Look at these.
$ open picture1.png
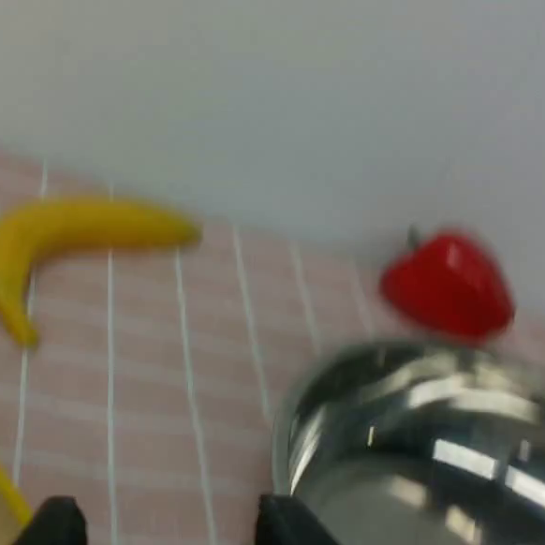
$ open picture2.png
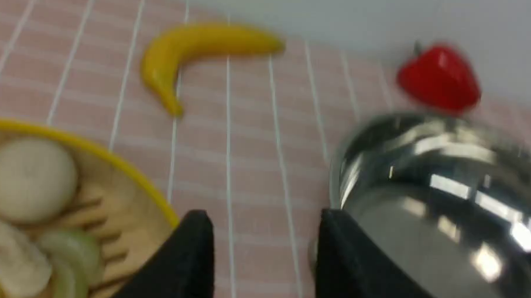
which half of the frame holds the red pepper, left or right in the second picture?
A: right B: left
A
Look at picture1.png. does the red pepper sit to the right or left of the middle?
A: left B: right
B
